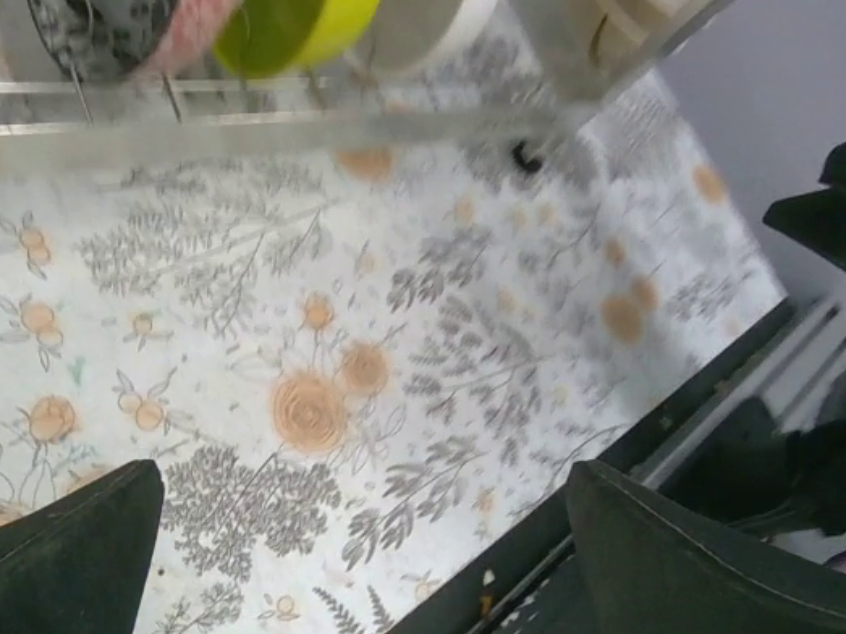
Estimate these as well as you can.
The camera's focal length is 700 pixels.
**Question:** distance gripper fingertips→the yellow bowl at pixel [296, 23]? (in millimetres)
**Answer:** approx 219 mm

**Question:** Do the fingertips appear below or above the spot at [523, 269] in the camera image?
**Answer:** The fingertips appear below the spot at [523, 269] in the camera image.

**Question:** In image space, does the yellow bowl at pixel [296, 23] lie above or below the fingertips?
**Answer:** The yellow bowl at pixel [296, 23] appears above the fingertips in the image.

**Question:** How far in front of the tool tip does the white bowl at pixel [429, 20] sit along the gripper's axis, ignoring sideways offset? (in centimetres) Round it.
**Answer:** 26 cm or so.

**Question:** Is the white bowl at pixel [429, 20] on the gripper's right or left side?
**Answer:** It's right for the white bowl at pixel [429, 20].

